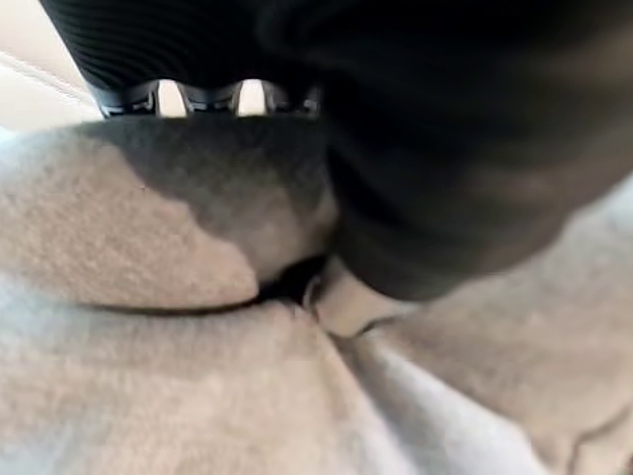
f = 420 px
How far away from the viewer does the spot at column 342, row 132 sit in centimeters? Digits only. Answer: 6.7
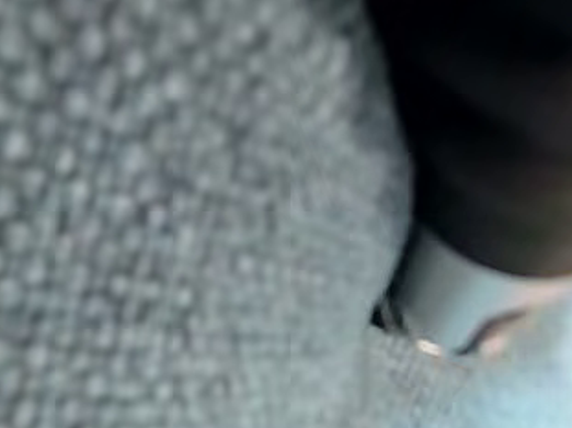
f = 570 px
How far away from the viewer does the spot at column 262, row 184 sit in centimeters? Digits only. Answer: 7.2
